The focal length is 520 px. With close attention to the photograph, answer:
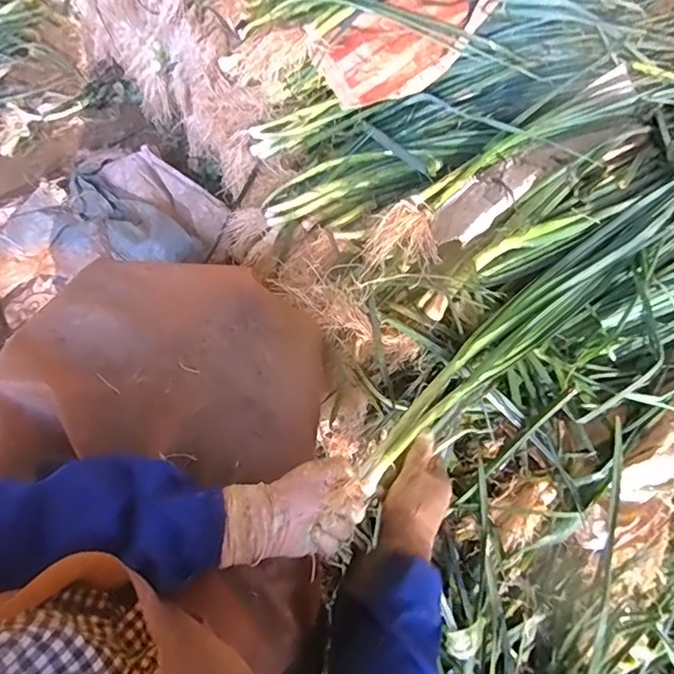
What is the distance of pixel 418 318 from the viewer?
0.652 metres

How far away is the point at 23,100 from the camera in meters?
1.050

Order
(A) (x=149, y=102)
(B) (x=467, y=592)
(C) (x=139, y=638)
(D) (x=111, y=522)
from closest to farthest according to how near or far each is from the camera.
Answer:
1. (C) (x=139, y=638)
2. (D) (x=111, y=522)
3. (B) (x=467, y=592)
4. (A) (x=149, y=102)

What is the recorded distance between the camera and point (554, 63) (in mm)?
856

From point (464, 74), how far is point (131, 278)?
61.8 centimetres

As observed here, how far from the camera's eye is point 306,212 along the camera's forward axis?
0.758 m

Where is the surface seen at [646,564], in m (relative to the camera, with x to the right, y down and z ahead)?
(0.387, 0.285, 0.647)

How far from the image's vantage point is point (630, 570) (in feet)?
2.146

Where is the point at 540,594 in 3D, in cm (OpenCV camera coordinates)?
(26.6, 33.6, 67.8)

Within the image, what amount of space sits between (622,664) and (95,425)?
71.6 cm

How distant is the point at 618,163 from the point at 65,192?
3.119 feet

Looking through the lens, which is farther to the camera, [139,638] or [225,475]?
[225,475]

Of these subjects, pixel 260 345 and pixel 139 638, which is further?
pixel 260 345

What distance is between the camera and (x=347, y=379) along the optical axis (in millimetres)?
632

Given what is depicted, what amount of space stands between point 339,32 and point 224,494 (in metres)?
0.681

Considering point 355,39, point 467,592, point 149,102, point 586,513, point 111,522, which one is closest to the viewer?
point 111,522

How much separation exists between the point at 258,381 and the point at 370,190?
0.370m

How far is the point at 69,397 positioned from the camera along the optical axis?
52.3 centimetres

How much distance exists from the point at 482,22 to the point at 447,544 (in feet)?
2.613

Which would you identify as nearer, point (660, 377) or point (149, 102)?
point (660, 377)

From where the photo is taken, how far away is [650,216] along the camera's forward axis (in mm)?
731

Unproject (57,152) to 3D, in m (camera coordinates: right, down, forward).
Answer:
(-0.563, -0.372, 1.041)

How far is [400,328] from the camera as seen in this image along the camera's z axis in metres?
0.646
